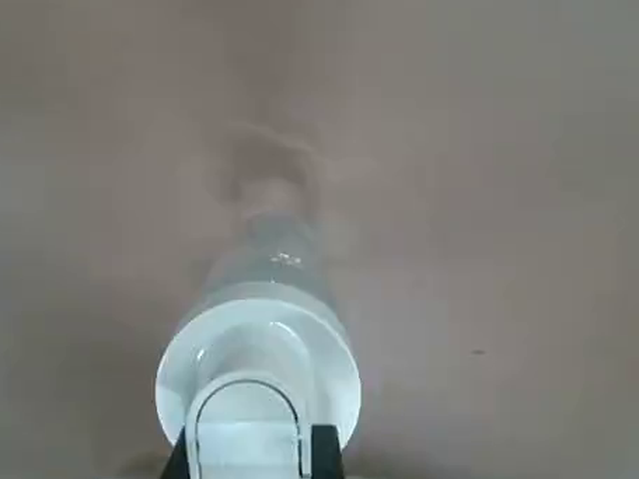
> Which sits closer to the camera, the point at (247, 182) or the white flip cap at (257, 373), in this frame?
the white flip cap at (257, 373)
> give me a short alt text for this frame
Wrist camera view of a white capped container at the gripper, with a plain blurred background.
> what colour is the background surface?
brownish grey
> Which is farther out, the point at (526, 121) or the point at (402, 472)?
the point at (402, 472)
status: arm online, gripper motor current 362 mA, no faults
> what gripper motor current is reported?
362 mA
> Please determine whether the point at (342, 341) is closer to the camera than the point at (613, 272).
yes
> Is the point at (56, 202) in front of the point at (112, 476), as seen from the camera?
yes
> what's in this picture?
A white, round-topped object that looks like a capped bottle or tube sits between dark gripper fingers at the bottom edge, over a blurry brownish-grey surface.
